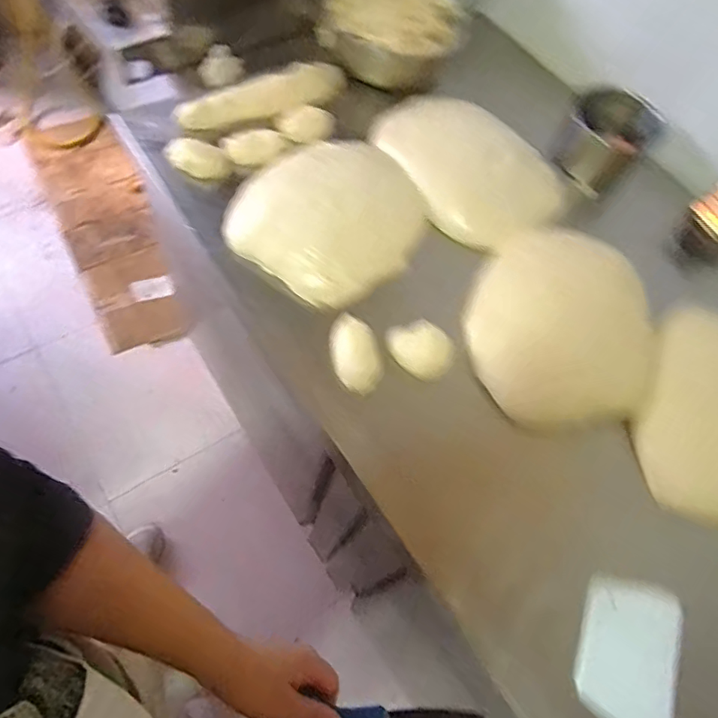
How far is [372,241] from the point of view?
2.429 ft

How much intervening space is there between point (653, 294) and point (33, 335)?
5.283 feet

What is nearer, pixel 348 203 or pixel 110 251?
pixel 348 203

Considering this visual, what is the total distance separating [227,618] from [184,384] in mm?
616

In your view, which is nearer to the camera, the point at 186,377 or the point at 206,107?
the point at 206,107

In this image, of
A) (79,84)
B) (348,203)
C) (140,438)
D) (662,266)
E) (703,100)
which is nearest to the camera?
(348,203)

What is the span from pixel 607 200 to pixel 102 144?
1.695 meters

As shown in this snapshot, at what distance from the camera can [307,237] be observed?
71.2 cm

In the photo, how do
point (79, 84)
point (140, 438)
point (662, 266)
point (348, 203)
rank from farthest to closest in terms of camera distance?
point (79, 84) → point (140, 438) → point (662, 266) → point (348, 203)

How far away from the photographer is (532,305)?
781mm

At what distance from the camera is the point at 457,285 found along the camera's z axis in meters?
0.805

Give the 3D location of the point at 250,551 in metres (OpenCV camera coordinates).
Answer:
(-0.259, 0.460, 1.254)

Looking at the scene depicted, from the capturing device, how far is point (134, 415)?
1.443 m

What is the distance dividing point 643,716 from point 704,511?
0.282m

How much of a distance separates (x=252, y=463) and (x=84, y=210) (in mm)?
1044

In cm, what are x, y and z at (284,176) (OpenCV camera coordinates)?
(-11.0, -27.0, 77.5)

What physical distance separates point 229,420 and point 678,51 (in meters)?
1.359

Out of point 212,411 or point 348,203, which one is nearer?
point 348,203

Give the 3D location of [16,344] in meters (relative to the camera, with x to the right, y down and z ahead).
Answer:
(-0.988, -0.042, 1.513)

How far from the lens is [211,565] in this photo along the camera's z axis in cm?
126.4

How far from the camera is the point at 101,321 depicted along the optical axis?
5.092ft

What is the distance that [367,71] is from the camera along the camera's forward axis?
97.3cm

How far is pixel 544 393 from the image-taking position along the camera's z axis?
72.2 cm
